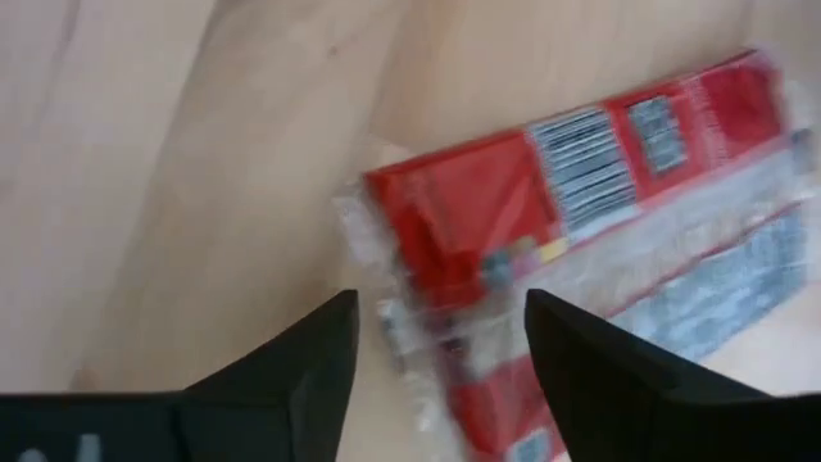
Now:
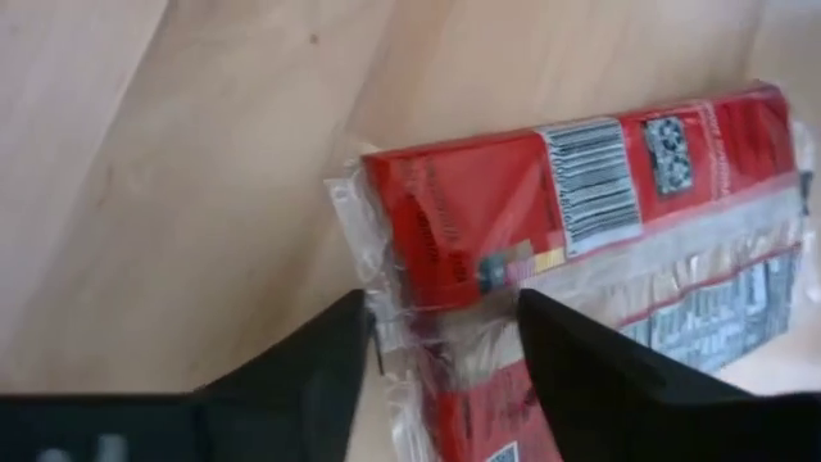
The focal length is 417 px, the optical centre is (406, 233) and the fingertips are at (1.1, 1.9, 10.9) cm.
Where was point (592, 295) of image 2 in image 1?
[599, 278]
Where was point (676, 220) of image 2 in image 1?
[674, 195]
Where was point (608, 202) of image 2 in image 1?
[603, 187]
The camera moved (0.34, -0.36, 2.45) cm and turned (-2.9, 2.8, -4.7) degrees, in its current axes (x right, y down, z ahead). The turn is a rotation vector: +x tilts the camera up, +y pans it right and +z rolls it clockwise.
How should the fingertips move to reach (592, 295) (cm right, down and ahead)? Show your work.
Match in image 1: (599, 278)
Lens distortion: small
With the camera's turn undone = (599, 278) rotated by (2.9, -2.8, 4.7) degrees = (571, 270)
Disparity in y = 270 - 295 = -25 px
Pixels from centre = 270 - 233 = 37 px
Depth = (focal length × move down - pixels from centre × move ahead) / disparity = (417 × (-0.36) - 37 × 2.45) / (-25) = (-150.12 - 90.65) / (-25) = -240.77 / (-25) = 9.6 cm
Right of the camera = (x - centre x) × depth / focal length = (592 - 406) × 9.6 / 417 = 4.3 cm
Down from the camera = (y - centre y) × depth / focal length = (295 - 233) × 9.6 / 417 = 1.4 cm
Offset = (right, down, depth) - fingertips = (4.3, 1.4, 9.6) - (1.1, 1.9, 10.9) = (3.2, -0.5, -1.3) cm
Between the fingers? maybe
